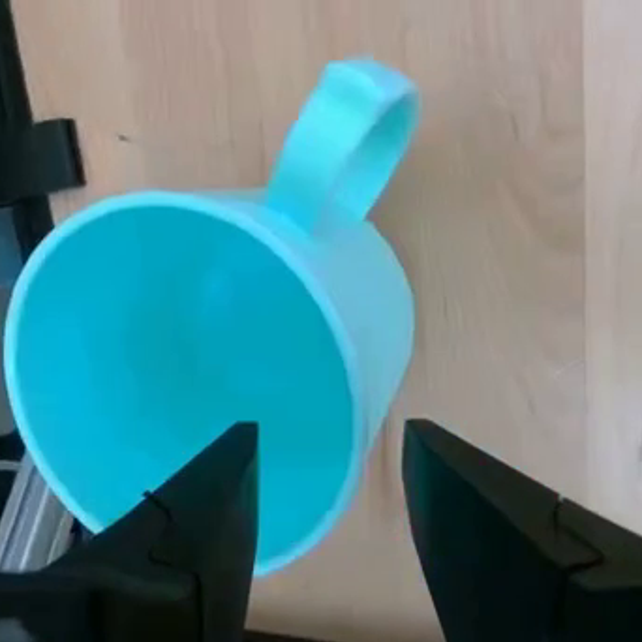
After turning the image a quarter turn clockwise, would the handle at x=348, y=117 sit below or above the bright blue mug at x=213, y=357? below
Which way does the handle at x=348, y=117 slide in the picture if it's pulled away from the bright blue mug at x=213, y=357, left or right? right
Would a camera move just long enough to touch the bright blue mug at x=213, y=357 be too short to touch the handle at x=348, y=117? no
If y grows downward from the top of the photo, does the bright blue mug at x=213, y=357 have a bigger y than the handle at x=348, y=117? yes
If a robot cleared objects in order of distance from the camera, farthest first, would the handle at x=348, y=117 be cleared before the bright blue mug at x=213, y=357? no
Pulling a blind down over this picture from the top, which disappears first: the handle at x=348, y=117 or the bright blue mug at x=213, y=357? the handle
